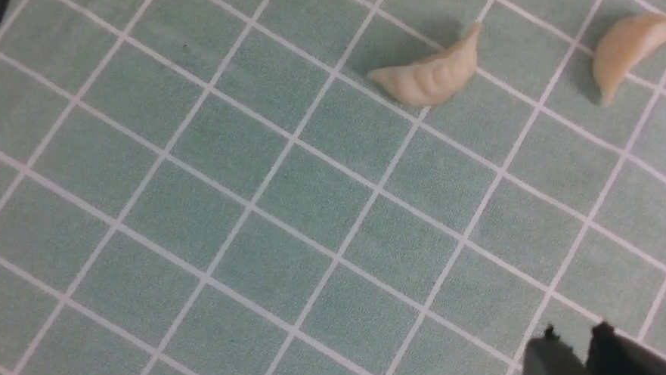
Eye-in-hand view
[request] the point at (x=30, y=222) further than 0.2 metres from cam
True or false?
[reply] true
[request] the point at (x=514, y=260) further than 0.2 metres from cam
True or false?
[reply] true
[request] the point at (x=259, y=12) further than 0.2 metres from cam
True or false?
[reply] true
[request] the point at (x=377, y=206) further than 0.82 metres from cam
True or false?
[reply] false
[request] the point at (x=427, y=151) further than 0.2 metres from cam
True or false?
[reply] true
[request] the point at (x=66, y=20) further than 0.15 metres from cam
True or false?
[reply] true
